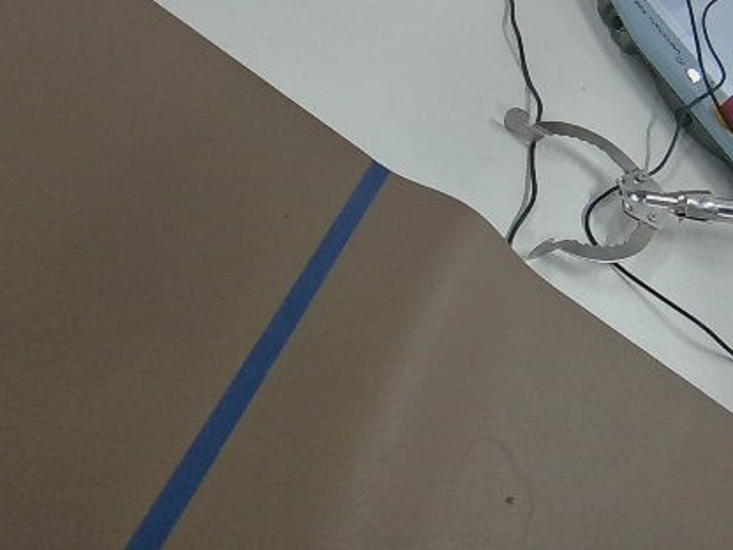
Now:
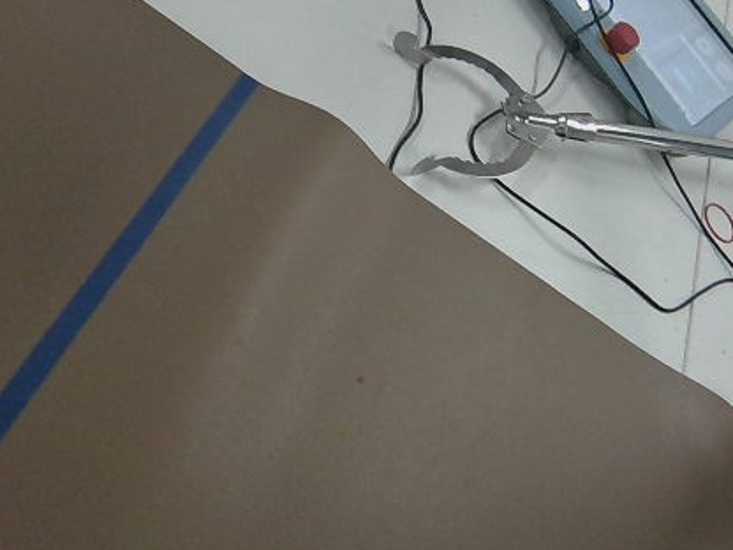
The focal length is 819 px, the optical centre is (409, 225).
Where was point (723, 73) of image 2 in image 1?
out of view
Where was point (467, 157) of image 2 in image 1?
[585, 240]
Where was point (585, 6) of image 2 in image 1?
[697, 77]
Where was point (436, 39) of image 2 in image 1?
[546, 115]
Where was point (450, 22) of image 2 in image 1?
[558, 96]
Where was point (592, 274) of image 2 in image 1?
[721, 365]
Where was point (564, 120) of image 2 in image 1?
[684, 199]
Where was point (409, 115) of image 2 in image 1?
[523, 195]
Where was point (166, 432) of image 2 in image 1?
out of view
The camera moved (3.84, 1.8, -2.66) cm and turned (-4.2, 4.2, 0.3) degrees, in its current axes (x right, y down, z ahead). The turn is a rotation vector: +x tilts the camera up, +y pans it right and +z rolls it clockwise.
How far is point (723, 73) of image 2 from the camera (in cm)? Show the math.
Match in image 1: out of view, so can't triangulate
Depth by eye: about 85.4 cm
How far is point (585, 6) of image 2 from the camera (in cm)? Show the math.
Match in image 1: (697, 77)
Lens distortion: small
Without the rotation = (697, 77) rotated by (4.2, -4.2, -0.3) degrees = (634, 17)
Disparity in x = 634 - 585 = 49 px
Pixels from centre = 634 - 409 = 225 px
Depth = (focal length * move right - pixels from centre * move ahead) / disparity = (819 * 3.84 - 225 * (-2.66)) / 49 = (3144.96 - (-598.5)) / 49 = 3743.46 / 49 = 76.4 cm
